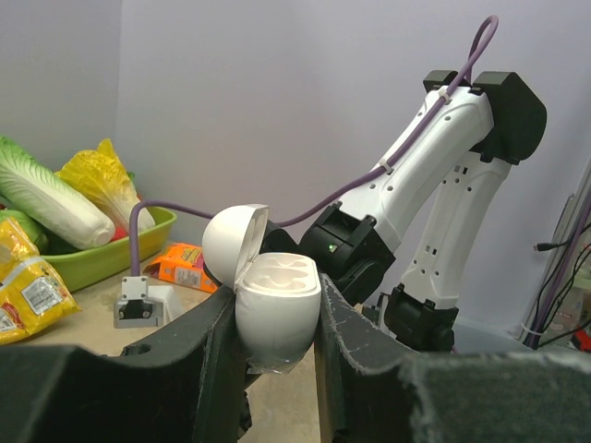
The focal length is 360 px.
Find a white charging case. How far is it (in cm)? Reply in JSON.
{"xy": [275, 285], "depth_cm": 11.2}
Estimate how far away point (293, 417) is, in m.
0.43
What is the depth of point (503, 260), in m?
0.71
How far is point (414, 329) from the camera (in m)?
0.46
